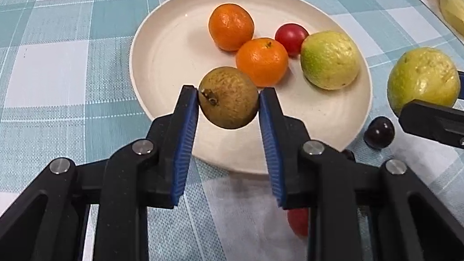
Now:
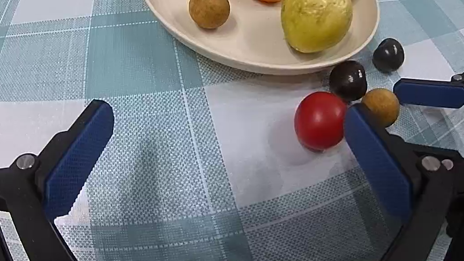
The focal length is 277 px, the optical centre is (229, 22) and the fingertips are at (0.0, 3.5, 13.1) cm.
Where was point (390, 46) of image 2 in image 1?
[381, 125]
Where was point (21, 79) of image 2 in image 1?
[23, 170]
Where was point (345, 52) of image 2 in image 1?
[341, 144]
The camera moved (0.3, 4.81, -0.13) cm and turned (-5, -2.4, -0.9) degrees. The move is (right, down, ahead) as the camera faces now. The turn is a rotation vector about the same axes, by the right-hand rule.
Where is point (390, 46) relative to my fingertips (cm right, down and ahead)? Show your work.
Match in image 1: (381, 125)
Lens distortion: too large to triangulate
Depth ≈ 18.7 cm
Right of the camera ≈ 12.5 cm
Down from the camera ≈ 1.8 cm
Offset = (right, down, depth) - fingertips = (12.5, 1.8, 18.7) - (0.0, 3.5, 13.1) = (12.5, -1.7, 5.6) cm
Would the fingertips close on that exact spot? no
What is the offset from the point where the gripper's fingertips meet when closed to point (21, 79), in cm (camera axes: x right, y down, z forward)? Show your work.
Match in image 1: (23, 170)
Lens distortion: too large to triangulate
Depth ≈ 14.1 cm
Right of the camera ≈ -13.7 cm
Down from the camera ≈ 3.7 cm
Offset = (right, down, depth) - fingertips = (-13.7, 3.7, 14.1) - (0.0, 3.5, 13.1) = (-13.7, 0.2, 1.0) cm
Would the fingertips close on that exact spot? no
